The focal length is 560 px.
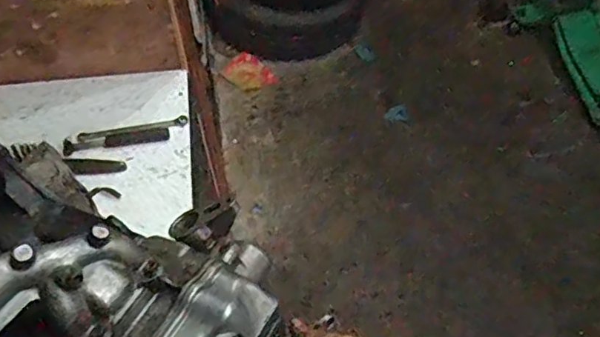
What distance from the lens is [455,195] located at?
1539 millimetres

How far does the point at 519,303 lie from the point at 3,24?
1315 millimetres

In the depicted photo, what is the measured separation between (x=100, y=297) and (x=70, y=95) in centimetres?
62.1

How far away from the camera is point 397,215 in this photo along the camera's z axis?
156.4 centimetres

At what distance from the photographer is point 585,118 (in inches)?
68.26

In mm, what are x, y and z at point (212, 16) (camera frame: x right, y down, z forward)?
(-280, -486, 1779)

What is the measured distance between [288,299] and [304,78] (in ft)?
2.603

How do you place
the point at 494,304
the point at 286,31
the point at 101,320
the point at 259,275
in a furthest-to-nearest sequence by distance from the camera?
1. the point at 286,31
2. the point at 494,304
3. the point at 259,275
4. the point at 101,320

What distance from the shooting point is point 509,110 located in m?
1.895

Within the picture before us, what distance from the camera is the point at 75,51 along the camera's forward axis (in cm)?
96.2

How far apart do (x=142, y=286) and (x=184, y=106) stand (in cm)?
52.5

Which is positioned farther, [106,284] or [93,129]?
[93,129]

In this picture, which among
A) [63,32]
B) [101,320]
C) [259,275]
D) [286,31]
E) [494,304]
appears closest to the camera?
[101,320]

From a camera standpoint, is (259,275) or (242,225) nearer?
(259,275)

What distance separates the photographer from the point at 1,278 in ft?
1.433

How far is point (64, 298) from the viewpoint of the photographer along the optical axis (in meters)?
0.457

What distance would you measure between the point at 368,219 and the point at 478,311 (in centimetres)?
37.0

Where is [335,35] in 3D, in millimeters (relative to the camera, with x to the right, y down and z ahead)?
(121, -452, 1906)

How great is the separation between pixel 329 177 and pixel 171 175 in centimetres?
77.4

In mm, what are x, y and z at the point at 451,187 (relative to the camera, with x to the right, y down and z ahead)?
(410, 52, 1530)

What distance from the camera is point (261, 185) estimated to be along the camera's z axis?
5.327 ft

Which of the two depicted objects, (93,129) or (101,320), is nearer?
(101,320)

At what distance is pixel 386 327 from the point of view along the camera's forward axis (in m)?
1.494
